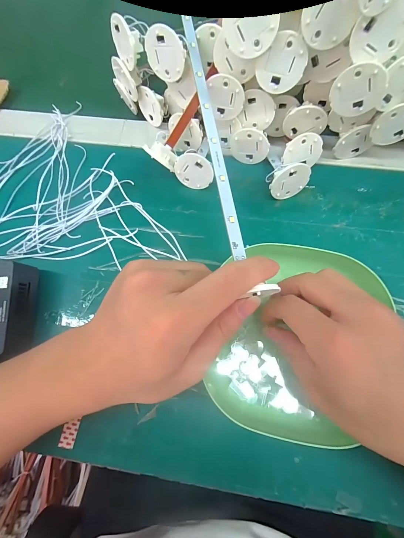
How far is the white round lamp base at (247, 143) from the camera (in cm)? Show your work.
Edges: (229, 145), (270, 145)
Actual size ≈ 4.1 cm
Size in pixels = 270 - 229 = 41 px
Focal length ≈ 250 px
Distance = focal length · actual size / size in pixels = 250 · 4.1 / 41 = 25.0 cm
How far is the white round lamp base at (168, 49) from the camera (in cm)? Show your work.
Edges: (152, 24), (177, 80)
Actual size ≈ 5.3 cm
Size in pixels = √((177 - 152)² + (80 - 24)²) = 61 px
Distance = focal length · actual size / size in pixels = 250 · 5.3 / 61 = 21.7 cm
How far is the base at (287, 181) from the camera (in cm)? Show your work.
Edges: (269, 191), (311, 170)
Actual size ≈ 4.4 cm
Size in pixels = √((311 - 269)² + (191 - 170)²) = 47 px
Distance = focal length · actual size / size in pixels = 250 · 4.4 / 47 = 23.4 cm
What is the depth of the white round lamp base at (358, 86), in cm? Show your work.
Edges: (330, 89), (386, 89)
Actual size ≈ 4.4 cm
Size in pixels = 386 - 330 = 56 px
Distance = focal length · actual size / size in pixels = 250 · 4.4 / 56 = 19.6 cm
